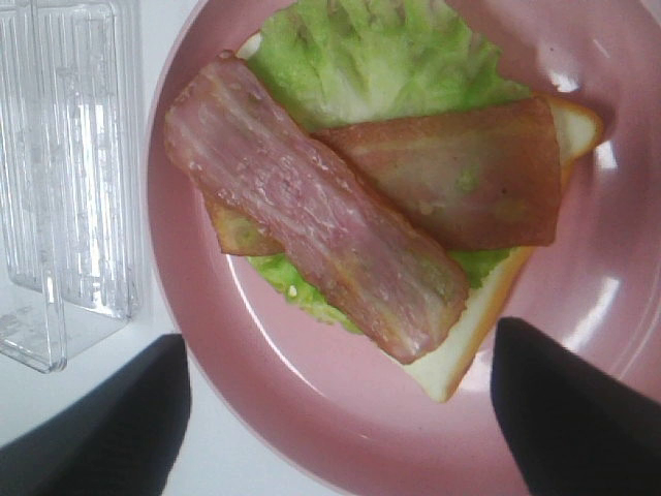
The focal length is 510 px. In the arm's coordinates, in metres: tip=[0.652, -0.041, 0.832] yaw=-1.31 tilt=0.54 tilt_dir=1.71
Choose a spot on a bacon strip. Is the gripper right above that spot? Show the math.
Bacon strip: at (386, 274)
Where the gripper would land: (413, 283)
Gap right in the image: about -0.009 m
Gap up in the image: about 0.001 m
Image right, in the arm's axes = (cos(yaw), sin(yaw)) = (cos(-1.31), sin(-1.31)) = (0.258, -0.966)
Image up, in the arm's axes = (-sin(yaw), cos(yaw)) = (0.966, 0.258)
Move = gap right * image right + gap up * image up = -0.009 * (0.258, -0.966) + 0.001 * (0.966, 0.258) = (-0.001, 0.009) m
Goal = tip + move = (0.652, -0.041) + (-0.001, 0.009) = (0.651, -0.032) m
Length of the move = sqrt((-0.001)^2 + 0.009^2) = 0.009 m
Lined up (within 0.02 m)? 0.009 < 0.02, so yes
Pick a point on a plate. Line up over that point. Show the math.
Plate: at (313, 388)
Where the gripper would land: (413, 283)
Gap right in the image: about -0.051 m
Gap up in the image: about -0.069 m
Image right, in the arm's axes = (cos(yaw), sin(yaw)) = (cos(-1.31), sin(-1.31)) = (0.258, -0.966)
Image up, in the arm's axes = (-sin(yaw), cos(yaw)) = (0.966, 0.258)
Move = gap right * image right + gap up * image up = -0.051 * (0.258, -0.966) + (-0.069) * (0.966, 0.258) = (-0.080, 0.031) m
Goal = tip + move = (0.652, -0.041) + (-0.080, 0.031) = (0.572, -0.010) m
Length of the move = sqrt((-0.080)^2 + 0.031^2) = 0.086 m
Already lined up (within 0.02 m)? 0.086 >= 0.02, so no
